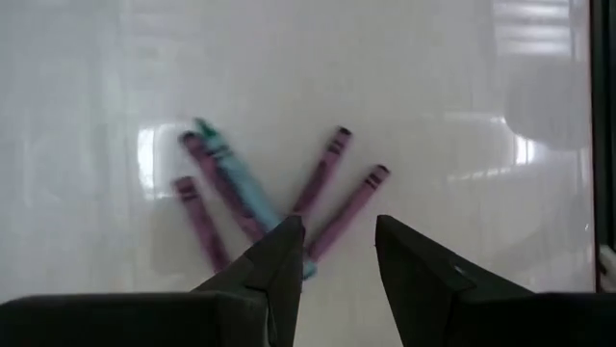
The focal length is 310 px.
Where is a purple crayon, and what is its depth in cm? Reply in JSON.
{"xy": [328, 235], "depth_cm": 16.6}
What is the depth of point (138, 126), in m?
0.15
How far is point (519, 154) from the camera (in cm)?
19.8
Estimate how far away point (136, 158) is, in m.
0.15
